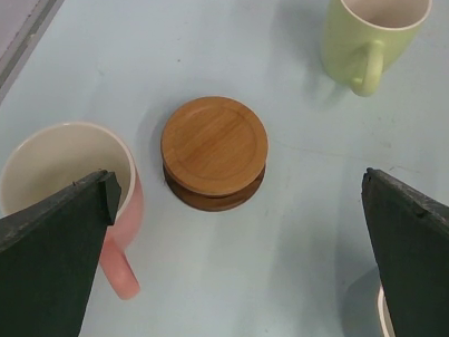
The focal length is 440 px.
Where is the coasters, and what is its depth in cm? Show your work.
Location: (214, 153)
Opposite edges: (214, 96), (214, 211)
Size in the image = 211 - 96 = 115 px
Actual size ~ 10.0 cm
Depth = focal length * actual size / size in the image = 440 * 10.0 / 115 = 38.3 cm
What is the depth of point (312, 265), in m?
0.35
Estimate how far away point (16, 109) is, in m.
0.40
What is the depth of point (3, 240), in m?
0.09
